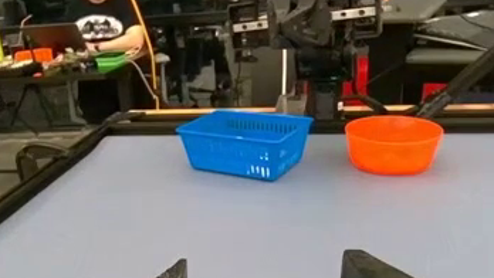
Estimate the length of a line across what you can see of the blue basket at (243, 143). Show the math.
Actual size ≈ 16.0 cm
Opposite edges: (183, 140), (303, 150)
Size in pixels = √((303 - 183)² + (150 - 140)²) = 120 px
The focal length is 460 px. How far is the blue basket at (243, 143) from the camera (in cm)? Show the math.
Distance = focal length × actual size / size in pixels = 460 × 16.0 / 120 = 61.3 cm
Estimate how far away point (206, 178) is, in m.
0.595
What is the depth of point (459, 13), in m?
1.174
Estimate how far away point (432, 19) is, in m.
1.073
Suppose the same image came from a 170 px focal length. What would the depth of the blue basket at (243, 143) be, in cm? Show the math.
Distance = focal length × actual size / size in pixels = 170 × 16.0 / 120 = 22.7 cm
